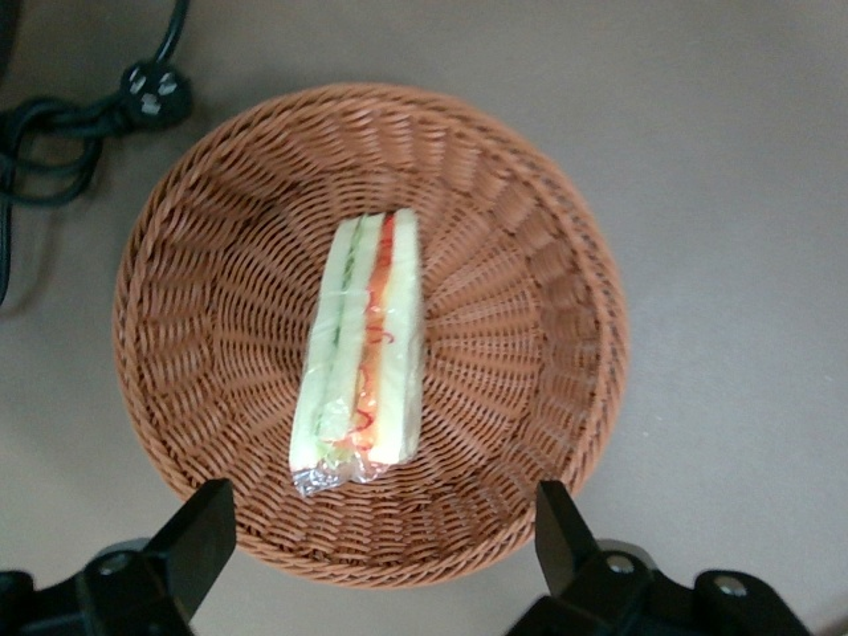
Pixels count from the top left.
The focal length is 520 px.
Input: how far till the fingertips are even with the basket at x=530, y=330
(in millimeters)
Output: Approx. 165 mm.
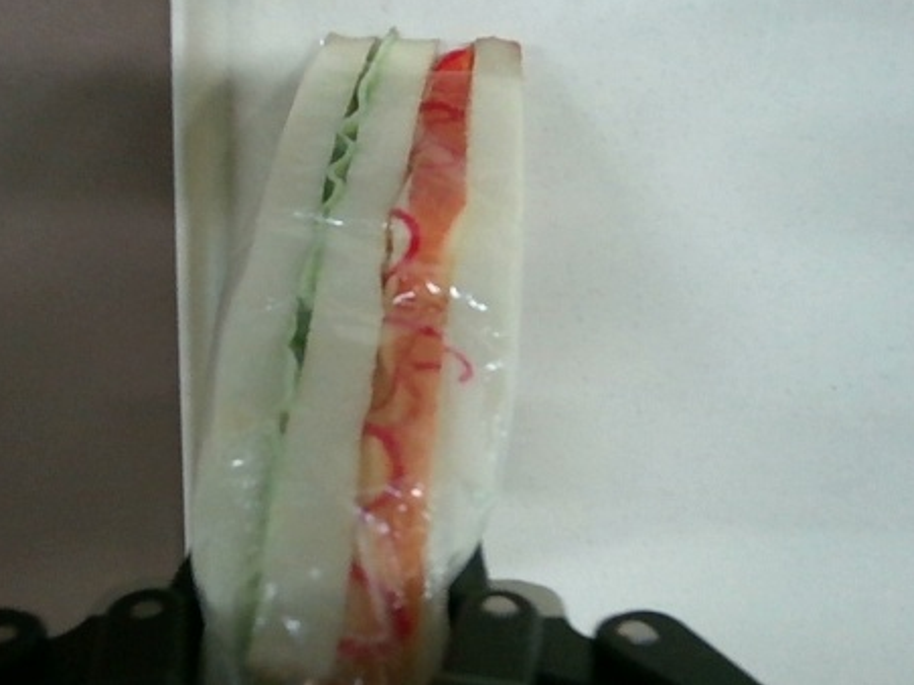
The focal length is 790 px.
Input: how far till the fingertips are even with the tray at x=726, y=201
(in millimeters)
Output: Approx. 50 mm.
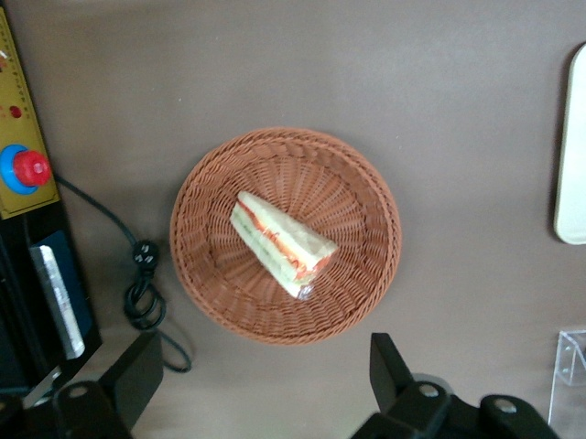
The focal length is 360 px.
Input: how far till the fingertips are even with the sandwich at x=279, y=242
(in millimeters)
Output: Approx. 260 mm.
